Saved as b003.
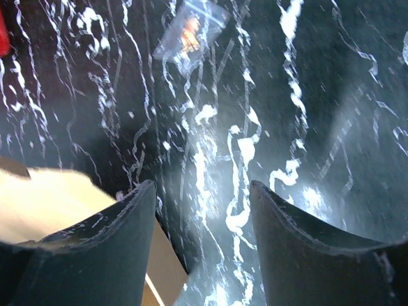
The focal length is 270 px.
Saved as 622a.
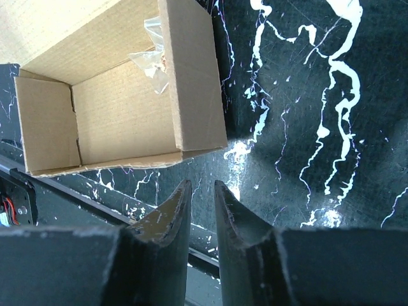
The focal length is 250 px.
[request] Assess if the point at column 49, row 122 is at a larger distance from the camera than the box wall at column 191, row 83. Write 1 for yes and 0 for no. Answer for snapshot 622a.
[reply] 1
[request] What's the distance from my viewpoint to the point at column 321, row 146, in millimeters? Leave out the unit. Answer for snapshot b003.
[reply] 223
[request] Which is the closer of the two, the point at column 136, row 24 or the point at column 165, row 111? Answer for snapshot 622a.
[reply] point at column 136, row 24
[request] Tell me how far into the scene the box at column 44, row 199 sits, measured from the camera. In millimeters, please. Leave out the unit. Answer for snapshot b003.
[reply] 217
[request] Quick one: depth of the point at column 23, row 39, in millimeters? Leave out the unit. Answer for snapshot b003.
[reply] 301
